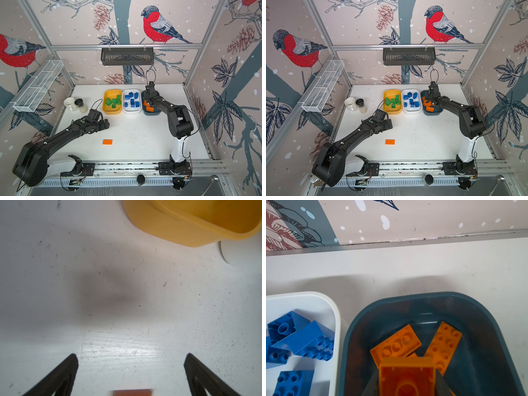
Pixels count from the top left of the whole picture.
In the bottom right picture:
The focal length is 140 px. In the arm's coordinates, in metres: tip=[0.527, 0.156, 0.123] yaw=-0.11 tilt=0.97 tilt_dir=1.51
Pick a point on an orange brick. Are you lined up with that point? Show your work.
Orange brick: pixel (406, 367)
Going straight down, the gripper lands at: (405, 375)
Gap right in the image ≈ 0.002 m
Gap up in the image ≈ 0.003 m
Image right, in the arm's axes = (cos(yaw), sin(yaw)) = (cos(-0.11), sin(-0.11)) = (0.994, -0.110)
Image up, in the arm's axes = (-sin(yaw), cos(yaw)) = (0.110, 0.994)
Move = gap right × image right + gap up × image up = 0.002 × (0.994, -0.110) + 0.003 × (0.110, 0.994) = (0.002, 0.003) m
Target = tip + move = (0.527, 0.156) + (0.002, 0.003) = (0.529, 0.159) m
Length of the move = √(0.002² + 0.003²) = 0.004 m
Lined up (within 0.02 m)? 0.004 < 0.02, so yes
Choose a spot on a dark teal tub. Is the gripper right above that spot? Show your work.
Dark teal tub: pixel (488, 320)
Going straight down, the gripper lands at: (405, 375)
Gap right in the image ≈ 0.087 m
Gap up in the image ≈ 0.050 m
Image right, in the arm's axes = (cos(yaw), sin(yaw)) = (cos(-0.11), sin(-0.11)) = (0.994, -0.110)
Image up, in the arm's axes = (-sin(yaw), cos(yaw)) = (0.110, 0.994)
Move = gap right × image right + gap up × image up = 0.087 × (0.994, -0.110) + 0.050 × (0.110, 0.994) = (0.092, 0.040) m
Target = tip + move = (0.527, 0.156) + (0.092, 0.040) = (0.619, 0.196) m
Length of the move = √(0.092² + 0.040²) = 0.100 m
Lined up (within 0.02 m)? 0.100 ≥ 0.02, so no
